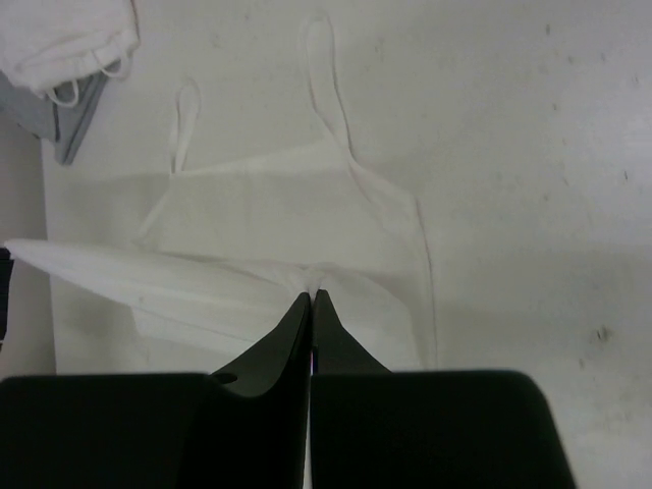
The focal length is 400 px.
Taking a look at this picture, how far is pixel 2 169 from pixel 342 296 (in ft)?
2.062

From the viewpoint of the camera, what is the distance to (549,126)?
0.208 meters

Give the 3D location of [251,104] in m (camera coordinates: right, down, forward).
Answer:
(-0.064, -0.121, 0.335)

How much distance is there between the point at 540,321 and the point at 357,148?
0.158m

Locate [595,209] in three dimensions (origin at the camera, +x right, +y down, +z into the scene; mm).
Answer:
(134, -19, 199)

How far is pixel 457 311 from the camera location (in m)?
0.244

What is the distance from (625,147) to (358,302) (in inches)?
6.97

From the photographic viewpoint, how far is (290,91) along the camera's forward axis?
309 mm

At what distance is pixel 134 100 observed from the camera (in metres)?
0.442

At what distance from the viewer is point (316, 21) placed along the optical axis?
29.0 cm

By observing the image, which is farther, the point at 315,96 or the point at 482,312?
the point at 315,96

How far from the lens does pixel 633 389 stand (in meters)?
0.195

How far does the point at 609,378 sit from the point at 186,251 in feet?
1.170

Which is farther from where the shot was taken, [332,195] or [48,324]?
[48,324]

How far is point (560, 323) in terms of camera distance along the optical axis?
212 mm

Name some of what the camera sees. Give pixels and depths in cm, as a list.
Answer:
- desk (530,153): 21.4 cm

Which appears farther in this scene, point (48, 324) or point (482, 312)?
point (48, 324)

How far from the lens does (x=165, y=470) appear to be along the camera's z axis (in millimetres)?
29
